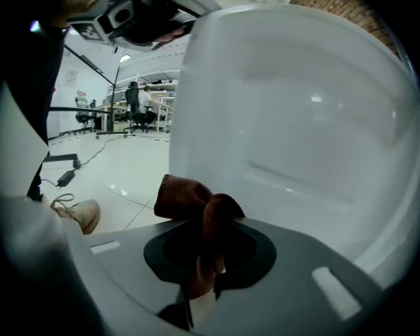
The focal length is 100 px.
By my estimate, the spot at <171, 202> is 0.093 m from the camera.
The cloth at <196, 203> has a depth from the camera of 0.096 m.
Taking depth into account, the cloth at <196, 203> and the spot at <171, 202> are 0.026 m apart.
The spot at <246, 233> lies at a distance from the spot at <128, 199> of about 0.396 m.
The distance from the camera to the spot at <128, 199> is 0.281 m.
distance from the spot at <136, 104> to the spot at <171, 227> is roughly 2.661 m
Weighing the spot at <246, 233> against the spot at <136, 104> for camera distance, the nearer is the spot at <246, 233>.
